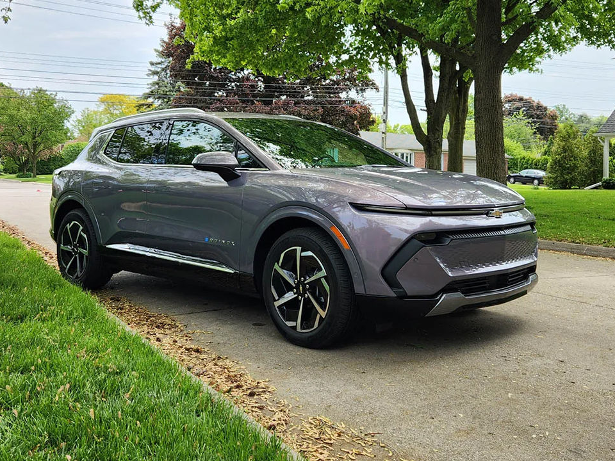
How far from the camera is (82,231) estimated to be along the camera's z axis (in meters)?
6.25

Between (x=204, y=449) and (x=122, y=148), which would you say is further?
(x=122, y=148)

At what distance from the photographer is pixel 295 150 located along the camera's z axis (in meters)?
5.02

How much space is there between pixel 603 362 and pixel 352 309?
1.72m

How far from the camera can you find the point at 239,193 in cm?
474

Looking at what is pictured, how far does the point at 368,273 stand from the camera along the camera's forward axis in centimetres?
394

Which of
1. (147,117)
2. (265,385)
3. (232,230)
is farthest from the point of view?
(147,117)

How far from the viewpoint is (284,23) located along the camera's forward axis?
607 inches

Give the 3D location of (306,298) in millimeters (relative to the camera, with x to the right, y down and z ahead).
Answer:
(-7, 477, 4302)

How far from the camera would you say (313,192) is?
14.1 ft

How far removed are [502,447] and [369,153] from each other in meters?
3.24

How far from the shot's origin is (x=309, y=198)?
4.28 metres

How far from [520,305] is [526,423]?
282 cm

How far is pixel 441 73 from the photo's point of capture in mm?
17127

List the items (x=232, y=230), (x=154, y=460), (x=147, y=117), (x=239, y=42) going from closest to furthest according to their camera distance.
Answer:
1. (x=154, y=460)
2. (x=232, y=230)
3. (x=147, y=117)
4. (x=239, y=42)

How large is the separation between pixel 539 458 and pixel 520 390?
0.85 m

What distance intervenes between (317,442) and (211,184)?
8.55 ft

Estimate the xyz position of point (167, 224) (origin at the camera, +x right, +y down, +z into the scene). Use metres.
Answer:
(-1.23, -0.05, 5.31)

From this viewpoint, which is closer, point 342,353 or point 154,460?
point 154,460

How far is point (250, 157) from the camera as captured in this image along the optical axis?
4889mm

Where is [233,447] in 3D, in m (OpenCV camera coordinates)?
(-0.30, 0.89, 2.50)

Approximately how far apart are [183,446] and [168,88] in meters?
48.8

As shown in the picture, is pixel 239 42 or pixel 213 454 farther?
pixel 239 42
